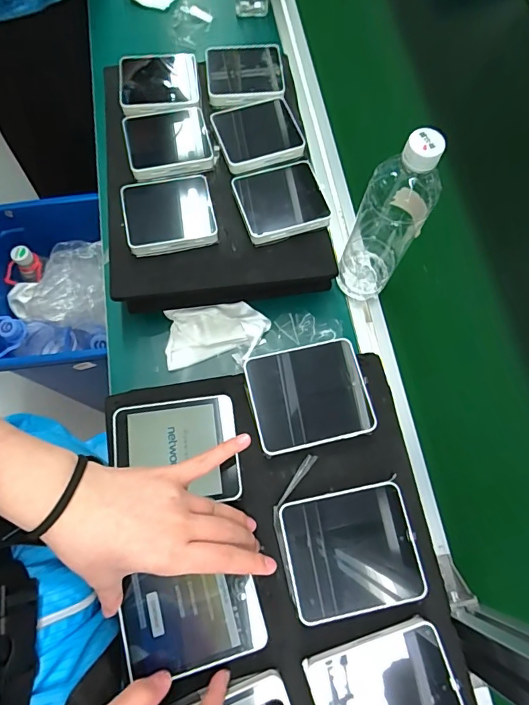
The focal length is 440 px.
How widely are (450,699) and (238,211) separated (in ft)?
1.57

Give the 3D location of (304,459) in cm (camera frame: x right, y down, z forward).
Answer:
(3.3, 9.0, 36.8)

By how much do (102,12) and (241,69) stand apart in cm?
36.6

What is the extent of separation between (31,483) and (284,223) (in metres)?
0.37

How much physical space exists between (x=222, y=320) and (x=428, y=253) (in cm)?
27.8

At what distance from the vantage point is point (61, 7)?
0.72m

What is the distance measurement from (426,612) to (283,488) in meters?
0.14

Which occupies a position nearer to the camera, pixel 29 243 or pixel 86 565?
pixel 86 565

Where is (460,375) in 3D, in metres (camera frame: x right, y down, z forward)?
(0.267, 0.032, 0.597)

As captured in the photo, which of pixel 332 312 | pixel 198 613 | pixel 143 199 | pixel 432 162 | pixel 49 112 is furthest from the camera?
pixel 49 112

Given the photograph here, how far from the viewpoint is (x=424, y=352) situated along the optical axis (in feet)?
1.97

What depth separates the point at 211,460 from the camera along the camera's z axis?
0.31 m

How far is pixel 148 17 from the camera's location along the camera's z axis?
0.74 meters

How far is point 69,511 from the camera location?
25.7 cm

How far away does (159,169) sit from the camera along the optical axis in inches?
20.48

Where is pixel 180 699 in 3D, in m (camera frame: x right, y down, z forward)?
(-0.059, 0.245, 0.309)

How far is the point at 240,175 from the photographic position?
1.715ft

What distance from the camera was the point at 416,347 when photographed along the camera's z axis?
60.0 centimetres

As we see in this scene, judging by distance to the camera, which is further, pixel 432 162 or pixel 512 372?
pixel 512 372

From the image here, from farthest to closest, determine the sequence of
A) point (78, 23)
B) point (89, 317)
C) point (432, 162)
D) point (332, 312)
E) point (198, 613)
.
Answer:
1. point (78, 23)
2. point (89, 317)
3. point (332, 312)
4. point (432, 162)
5. point (198, 613)

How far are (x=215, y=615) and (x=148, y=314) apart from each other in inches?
13.29

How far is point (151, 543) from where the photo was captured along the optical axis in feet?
0.89

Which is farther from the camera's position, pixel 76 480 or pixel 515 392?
pixel 515 392
